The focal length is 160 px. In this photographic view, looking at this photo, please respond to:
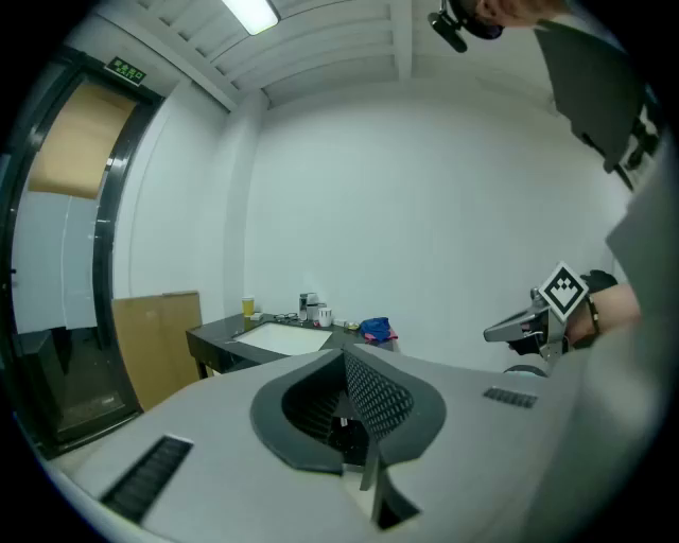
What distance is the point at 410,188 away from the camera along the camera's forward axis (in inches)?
32.87

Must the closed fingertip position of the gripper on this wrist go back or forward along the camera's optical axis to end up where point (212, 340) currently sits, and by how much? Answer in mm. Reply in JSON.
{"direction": "forward", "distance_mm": 461}

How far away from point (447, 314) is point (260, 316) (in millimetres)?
1121

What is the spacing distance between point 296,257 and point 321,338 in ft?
1.765

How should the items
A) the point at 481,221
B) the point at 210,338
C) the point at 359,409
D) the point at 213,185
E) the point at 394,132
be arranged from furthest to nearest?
the point at 213,185 → the point at 394,132 → the point at 481,221 → the point at 210,338 → the point at 359,409

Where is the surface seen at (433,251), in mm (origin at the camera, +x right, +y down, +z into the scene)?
(499, -102, 815)

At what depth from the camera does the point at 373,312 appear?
89.5cm

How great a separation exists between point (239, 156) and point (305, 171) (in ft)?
1.846

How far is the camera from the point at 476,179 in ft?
2.401

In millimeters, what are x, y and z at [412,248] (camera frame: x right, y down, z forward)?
(382, -120, 841)

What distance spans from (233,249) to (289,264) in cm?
43.6

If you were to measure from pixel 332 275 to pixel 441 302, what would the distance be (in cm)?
64.9

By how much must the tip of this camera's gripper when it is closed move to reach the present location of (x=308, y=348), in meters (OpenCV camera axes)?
(-0.150, 0.268, 0.504)

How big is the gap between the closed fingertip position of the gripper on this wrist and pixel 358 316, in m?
0.841

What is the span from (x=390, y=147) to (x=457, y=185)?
1.546ft

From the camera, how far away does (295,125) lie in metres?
1.008

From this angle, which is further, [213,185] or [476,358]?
[213,185]

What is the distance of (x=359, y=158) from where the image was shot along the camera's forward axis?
2.947 feet

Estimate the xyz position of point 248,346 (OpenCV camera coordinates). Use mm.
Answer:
(-395, 320, 582)

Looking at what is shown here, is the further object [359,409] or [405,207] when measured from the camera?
[405,207]

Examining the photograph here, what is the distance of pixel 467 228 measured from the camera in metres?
0.764

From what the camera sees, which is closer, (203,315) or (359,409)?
(359,409)

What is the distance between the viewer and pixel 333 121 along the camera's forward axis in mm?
933

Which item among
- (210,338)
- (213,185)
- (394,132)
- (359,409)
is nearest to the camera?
(359,409)

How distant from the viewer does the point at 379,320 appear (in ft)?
2.487

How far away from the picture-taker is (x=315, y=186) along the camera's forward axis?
0.969 meters

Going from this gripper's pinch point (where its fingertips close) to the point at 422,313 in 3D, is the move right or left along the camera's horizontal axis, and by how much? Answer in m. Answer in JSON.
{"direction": "right", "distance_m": 0.440}
